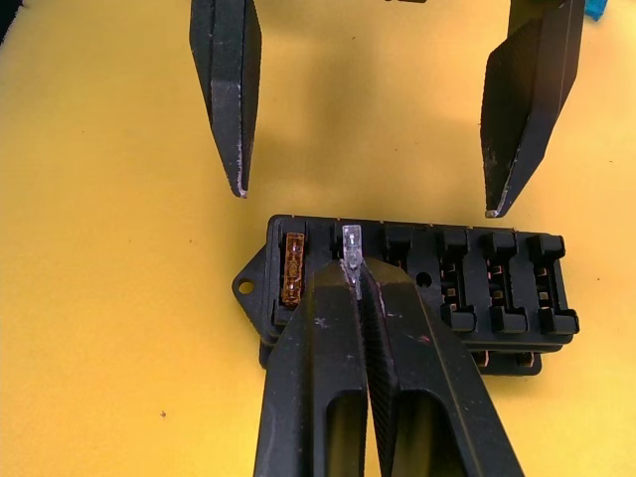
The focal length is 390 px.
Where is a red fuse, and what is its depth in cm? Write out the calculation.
Location: (294, 242)
Edges: (290, 305), (296, 234)
Size in the image = √((296 - 290)² + (305 - 234)²) = 71 px
Physical size ≈ 2.1 cm
Depth = focal length · physical size / size in the image = 390 · 2.1 / 71 = 11.5 cm
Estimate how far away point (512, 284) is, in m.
0.114
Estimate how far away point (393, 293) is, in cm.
7.7
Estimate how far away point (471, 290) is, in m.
0.112
